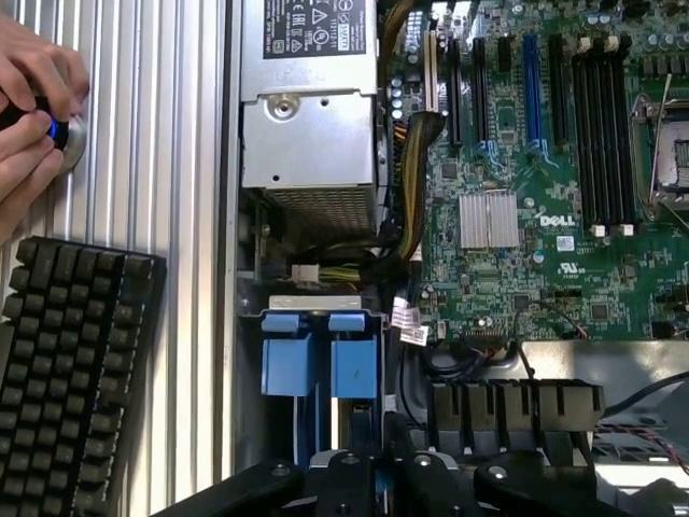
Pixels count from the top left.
Q1. Looking at this photo, what's the depth of point x=345, y=179?
A1. I'd say 7.7 inches.

Q2. From the camera, how far is point x=98, y=418?
A2. It's roughly 12.9 inches from the lens.

Q3. Which would the camera see as farther away: point x=98, y=391 or point x=364, y=128?
A3. I think point x=98, y=391.

Q4. Depth of point x=59, y=83 from the viewer?
A4. Roughly 13.6 inches from the viewpoint.

Q5. Estimate the camera's range to point x=652, y=26.
A5. The camera is 13.2 inches from point x=652, y=26.

Q6. I need the actual distance from point x=345, y=179 to point x=98, y=391, not the on-screen one.
A6. 11.2 inches or so.

Q7. Let me check the distance from point x=397, y=297 to point x=364, y=128.
A7. 4.7 inches

